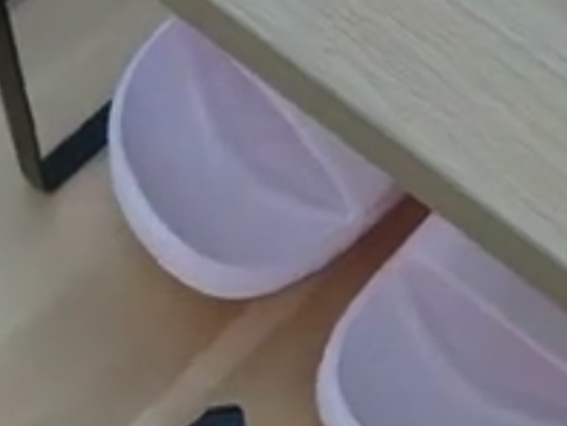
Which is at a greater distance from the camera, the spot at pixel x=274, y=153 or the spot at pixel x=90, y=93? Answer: spot at pixel x=90, y=93
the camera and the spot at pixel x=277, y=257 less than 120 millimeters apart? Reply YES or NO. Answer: NO
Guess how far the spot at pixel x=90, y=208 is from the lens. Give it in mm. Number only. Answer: 319
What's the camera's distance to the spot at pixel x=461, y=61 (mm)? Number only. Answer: 161
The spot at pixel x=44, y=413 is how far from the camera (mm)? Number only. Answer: 282
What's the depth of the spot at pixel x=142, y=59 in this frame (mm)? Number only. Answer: 284
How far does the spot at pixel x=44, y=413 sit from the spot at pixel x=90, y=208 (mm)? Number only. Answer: 73
